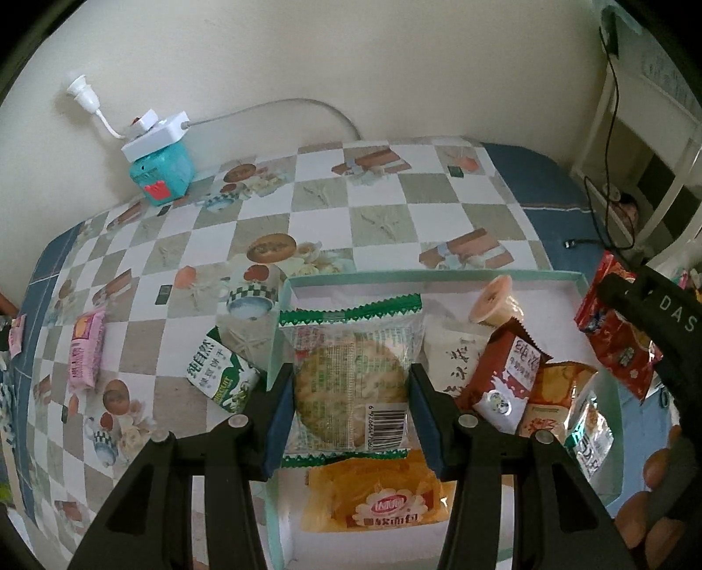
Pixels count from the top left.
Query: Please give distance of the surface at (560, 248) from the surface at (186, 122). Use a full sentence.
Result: The 3D distance between the surface at (560, 248) and the surface at (186, 122) comes to 50.5 centimeters.
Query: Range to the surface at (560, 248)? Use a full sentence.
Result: The image puts the surface at (560, 248) at a depth of 24.9 centimeters.
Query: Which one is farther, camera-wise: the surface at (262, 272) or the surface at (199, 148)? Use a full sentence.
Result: Of the surface at (262, 272) and the surface at (199, 148), the more remote from the camera is the surface at (199, 148).
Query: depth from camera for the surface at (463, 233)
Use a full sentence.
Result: The image puts the surface at (463, 233) at a depth of 26.0 centimeters.
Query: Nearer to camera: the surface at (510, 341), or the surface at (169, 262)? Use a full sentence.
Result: Measured from the camera, the closer of the surface at (510, 341) and the surface at (169, 262) is the surface at (510, 341).
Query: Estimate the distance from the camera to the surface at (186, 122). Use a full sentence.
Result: The surface at (186, 122) lies at roughly 25.2 centimeters from the camera.
